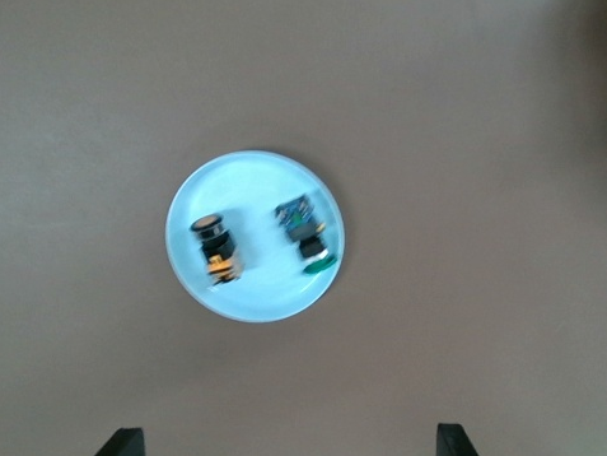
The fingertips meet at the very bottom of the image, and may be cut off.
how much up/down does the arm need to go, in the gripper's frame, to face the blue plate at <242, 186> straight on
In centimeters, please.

Up 9.6 centimetres

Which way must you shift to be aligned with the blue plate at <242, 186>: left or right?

Left

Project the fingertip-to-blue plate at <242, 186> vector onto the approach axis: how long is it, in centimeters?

About 35.9 centimetres

